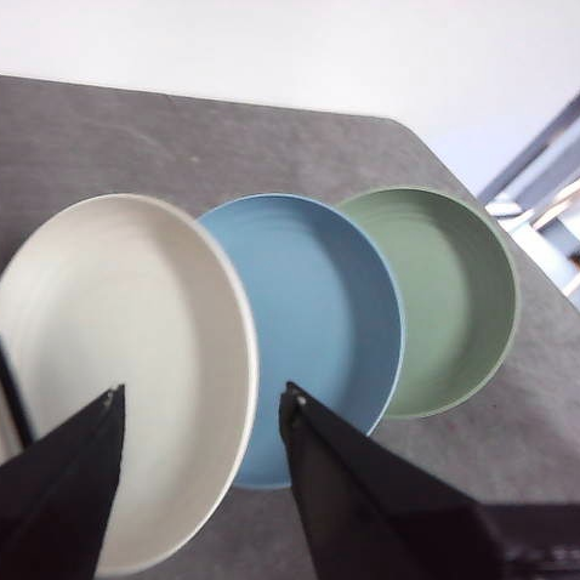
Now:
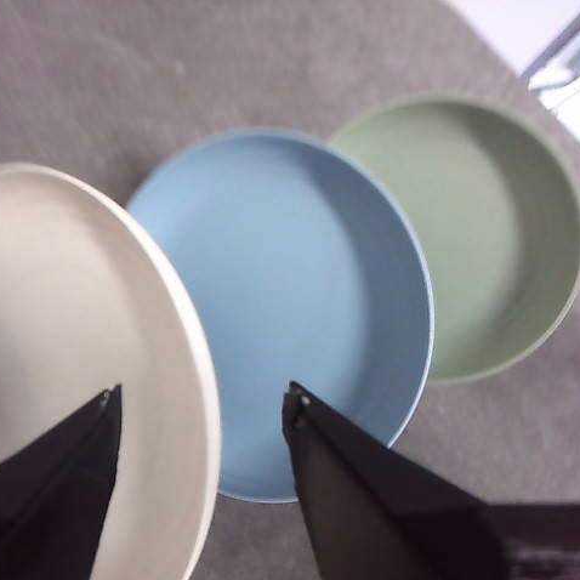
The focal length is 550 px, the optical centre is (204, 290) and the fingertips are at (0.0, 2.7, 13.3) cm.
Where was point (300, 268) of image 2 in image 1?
[302, 302]
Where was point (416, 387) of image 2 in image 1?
[385, 399]
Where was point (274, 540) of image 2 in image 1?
[270, 543]
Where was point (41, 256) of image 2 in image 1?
[114, 269]
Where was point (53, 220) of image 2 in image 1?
[129, 240]
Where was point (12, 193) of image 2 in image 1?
[97, 217]
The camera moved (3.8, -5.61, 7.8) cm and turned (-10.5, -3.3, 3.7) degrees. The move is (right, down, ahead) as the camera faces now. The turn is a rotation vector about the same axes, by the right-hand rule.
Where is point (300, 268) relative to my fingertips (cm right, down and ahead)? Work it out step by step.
Same point in image 1: (302, 302)
Lens distortion: small
With the camera's turn undone = (302, 302) rotated by (10.5, 3.3, -3.7) degrees = (334, 192)
Shift in y = 192 - 268 = -76 px
Pixels from centre = 192 - 290 = -98 px
Depth = (focal length * move down - pixels from centre * move ahead) / shift = (550 * (-5.61) - (-98) * 7.8) / (-76) = (-3085.5 - (-764.4)) / (-76) = -2321.1 / (-76) = 30.5 cm
Right of the camera = (x - centre x) * depth / focal length = (300 - 204) * 30.5 / 550 = 5.3 cm
Down from the camera = (y - centre y) * depth / focal length = (268 - 290) * 30.5 / 550 = -1.2 cm
Offset = (right, down, depth) - fingertips = (5.3, -1.2, 30.5) - (0.0, 2.7, 13.3) = (5.3, -3.9, 17.2) cm
Between the fingers? no
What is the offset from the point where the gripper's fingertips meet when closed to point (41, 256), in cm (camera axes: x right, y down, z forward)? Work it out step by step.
Same point in image 1: (114, 269)
Lens distortion: small
With the camera's turn undone = (114, 269) rotated by (10.5, 3.3, -3.7) degrees = (140, 172)
Shift in x = 140 - 41 = 99 px
Pixels from centre = 140 - 204 = -64 px
Depth = (focal length * move right - pixels from centre * move ahead) / shift = (550 * 3.8 - (-64) * 7.8) / 99 = (2090 - (-499.2)) / 99 = 2589.2 / 99 = 26.2 cm
Right of the camera = (x - centre x) * depth / focal length = (41 - 204) * 26.2 / 550 = -7.8 cm
Down from the camera = (y - centre y) * depth / focal length = (256 - 290) * 26.2 / 550 = -1.6 cm
Offset = (right, down, depth) - fingertips = (-7.8, -1.6, 26.2) - (0.0, 2.7, 13.3) = (-7.8, -4.3, 12.9) cm
Between the fingers? no
